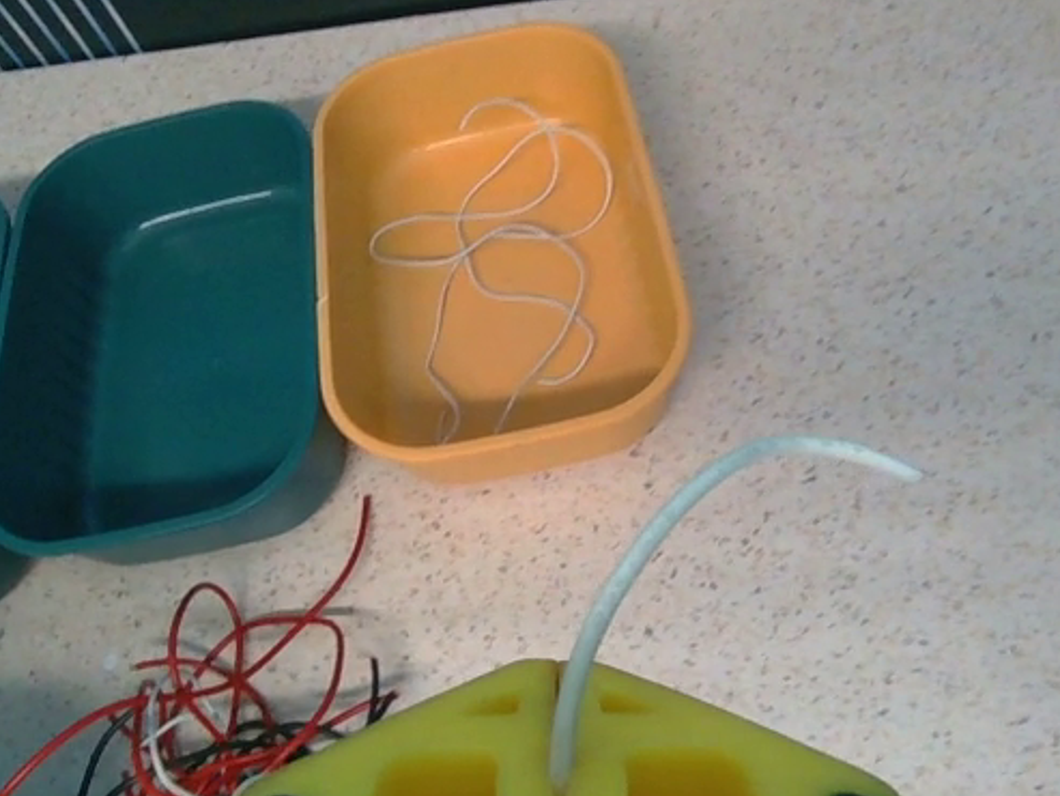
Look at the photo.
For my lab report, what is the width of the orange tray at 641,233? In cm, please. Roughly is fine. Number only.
16
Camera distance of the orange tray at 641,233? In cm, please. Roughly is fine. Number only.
42
